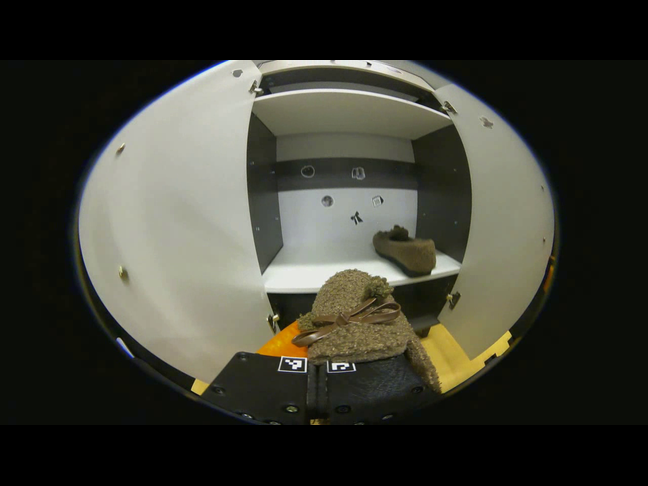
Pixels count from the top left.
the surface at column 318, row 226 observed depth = 52.1 centimetres
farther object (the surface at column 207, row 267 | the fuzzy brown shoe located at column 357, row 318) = the surface at column 207, row 267
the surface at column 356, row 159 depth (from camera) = 44.4 centimetres
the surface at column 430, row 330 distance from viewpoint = 41.2 centimetres
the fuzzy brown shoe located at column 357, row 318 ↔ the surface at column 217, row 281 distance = 15.8 centimetres
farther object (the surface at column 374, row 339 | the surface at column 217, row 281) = the surface at column 217, row 281
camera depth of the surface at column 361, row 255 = 43.1 centimetres
